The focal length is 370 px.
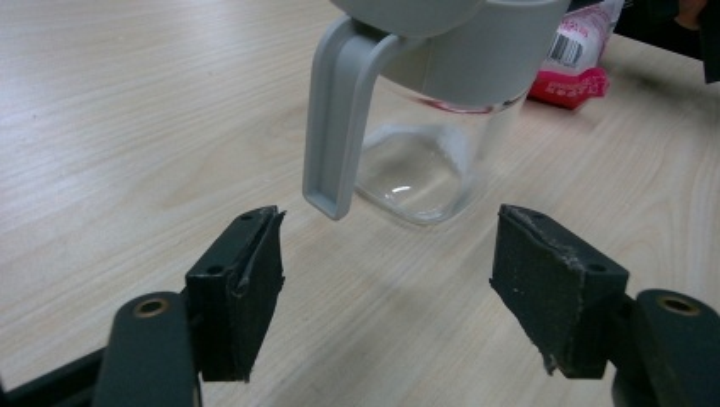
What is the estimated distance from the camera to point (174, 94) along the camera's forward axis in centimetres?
24.3

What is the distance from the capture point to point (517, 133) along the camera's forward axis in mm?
253

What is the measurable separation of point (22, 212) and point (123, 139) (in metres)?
0.061

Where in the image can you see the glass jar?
(425,170)

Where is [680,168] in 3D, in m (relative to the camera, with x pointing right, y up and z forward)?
(0.214, 0.023, 0.245)

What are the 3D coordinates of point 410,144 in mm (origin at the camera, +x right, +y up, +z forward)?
(31, 36, 229)

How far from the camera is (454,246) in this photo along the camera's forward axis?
0.574ft

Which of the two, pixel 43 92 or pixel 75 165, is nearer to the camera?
pixel 75 165

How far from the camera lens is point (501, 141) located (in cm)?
24.4

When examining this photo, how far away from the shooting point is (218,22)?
338 mm

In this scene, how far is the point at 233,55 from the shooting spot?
0.292 m

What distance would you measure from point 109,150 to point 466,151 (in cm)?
20.4

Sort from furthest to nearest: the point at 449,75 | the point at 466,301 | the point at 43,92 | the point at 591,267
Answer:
the point at 43,92 > the point at 466,301 > the point at 449,75 > the point at 591,267

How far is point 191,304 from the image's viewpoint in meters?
0.067

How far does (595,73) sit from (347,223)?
0.750 feet

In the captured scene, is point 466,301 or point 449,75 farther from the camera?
point 466,301

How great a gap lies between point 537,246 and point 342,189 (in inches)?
2.92

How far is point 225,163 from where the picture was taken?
0.200m
